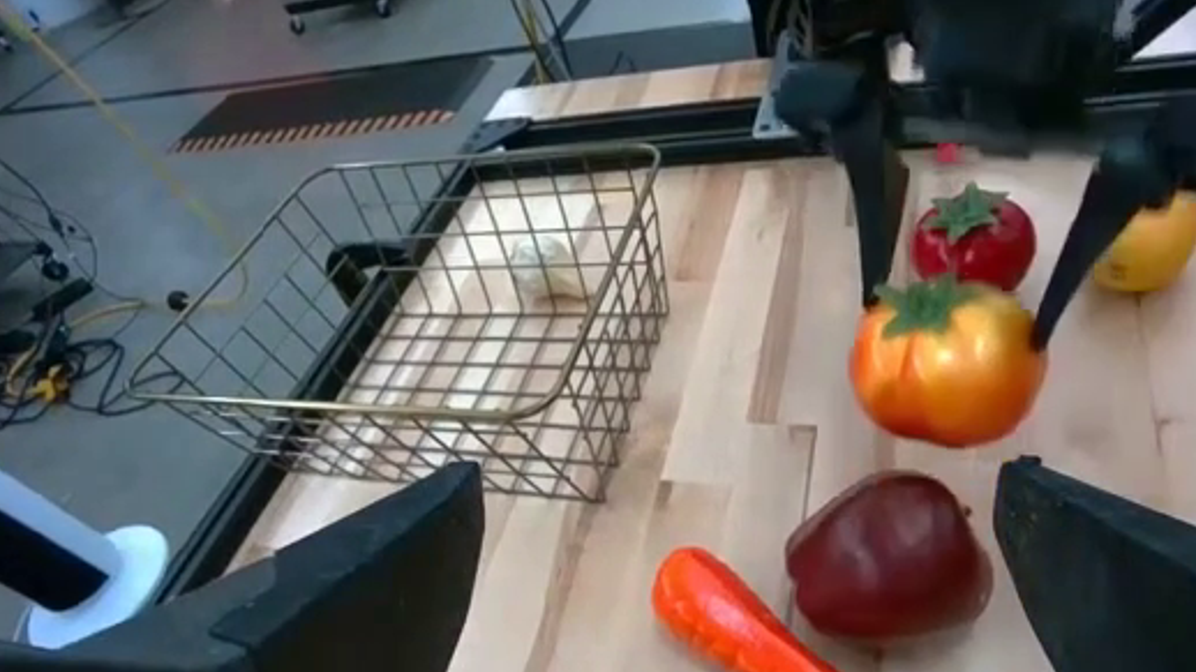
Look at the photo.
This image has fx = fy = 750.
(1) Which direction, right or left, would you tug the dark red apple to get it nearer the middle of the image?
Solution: left
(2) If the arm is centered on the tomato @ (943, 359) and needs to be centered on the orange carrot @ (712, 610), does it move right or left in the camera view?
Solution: left
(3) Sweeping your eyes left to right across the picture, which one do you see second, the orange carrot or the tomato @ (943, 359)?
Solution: the tomato
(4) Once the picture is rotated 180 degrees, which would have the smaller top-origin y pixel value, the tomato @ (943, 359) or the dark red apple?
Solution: the dark red apple
